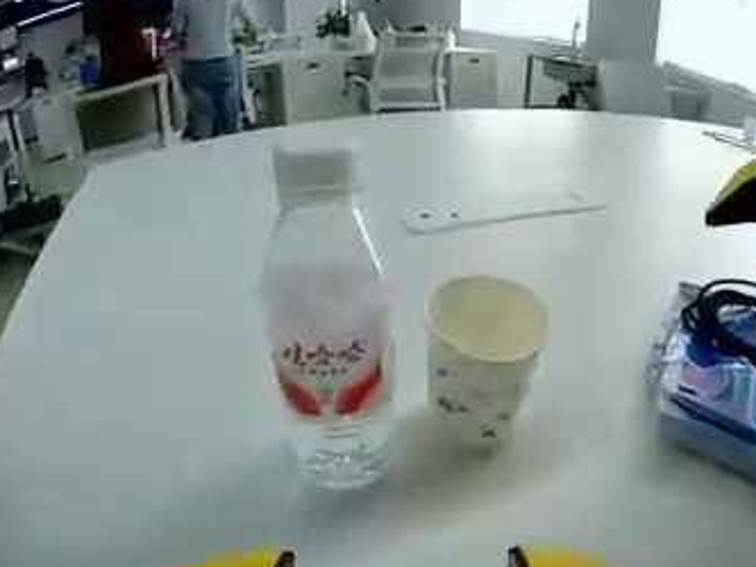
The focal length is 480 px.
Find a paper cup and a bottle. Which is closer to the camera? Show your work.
Paper cup: pixel (486, 323), depth: about 27.0 cm
Bottle: pixel (325, 289), depth: about 17.1 cm
Compare the depths: 17.1 < 27.0
Closer to the camera: bottle
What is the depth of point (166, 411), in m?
0.287
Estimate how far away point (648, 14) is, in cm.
216.0
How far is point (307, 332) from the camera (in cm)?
17.7
